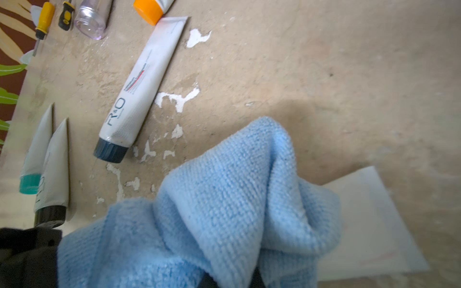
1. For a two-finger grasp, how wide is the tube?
3.4 centimeters
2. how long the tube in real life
16.9 centimeters
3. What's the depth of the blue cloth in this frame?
6.8 centimeters
